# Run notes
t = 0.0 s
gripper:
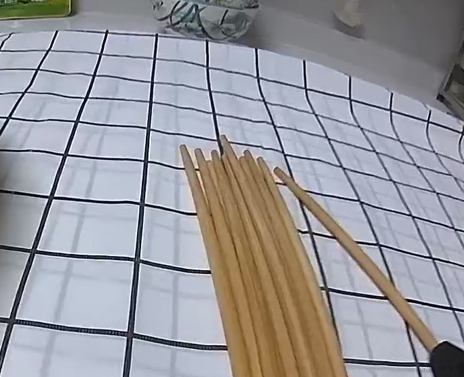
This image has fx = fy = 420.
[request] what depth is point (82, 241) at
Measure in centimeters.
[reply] Roughly 18.0 cm
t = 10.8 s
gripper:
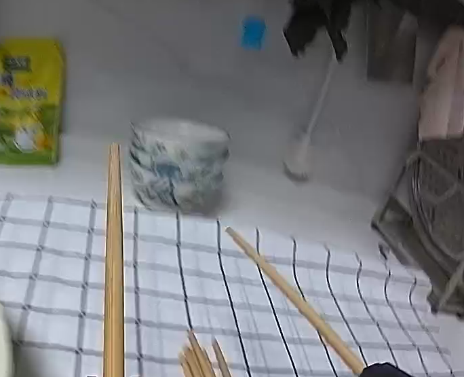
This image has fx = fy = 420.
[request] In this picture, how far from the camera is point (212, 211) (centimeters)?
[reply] Roughly 55.0 cm
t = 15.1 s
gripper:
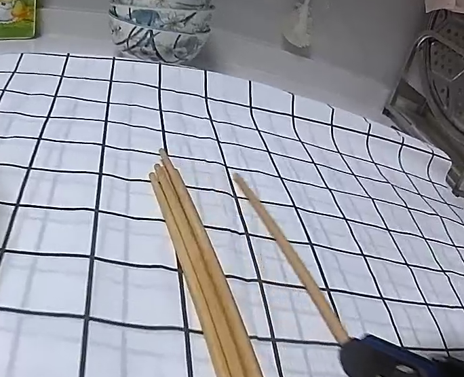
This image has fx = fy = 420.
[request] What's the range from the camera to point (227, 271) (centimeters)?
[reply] Roughly 22.8 cm
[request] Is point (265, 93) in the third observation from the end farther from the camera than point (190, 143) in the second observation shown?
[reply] No
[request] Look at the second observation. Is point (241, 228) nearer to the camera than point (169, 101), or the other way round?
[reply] Point (241, 228)
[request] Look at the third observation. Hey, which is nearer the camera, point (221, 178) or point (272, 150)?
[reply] Point (221, 178)
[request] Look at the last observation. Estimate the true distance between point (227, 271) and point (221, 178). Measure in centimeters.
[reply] Roughly 9.6 cm
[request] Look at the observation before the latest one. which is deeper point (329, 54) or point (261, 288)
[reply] Point (329, 54)
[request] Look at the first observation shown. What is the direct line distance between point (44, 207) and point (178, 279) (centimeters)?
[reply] Roughly 7.7 cm
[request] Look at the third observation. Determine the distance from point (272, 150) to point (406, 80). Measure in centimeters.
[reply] Roughly 38.3 cm
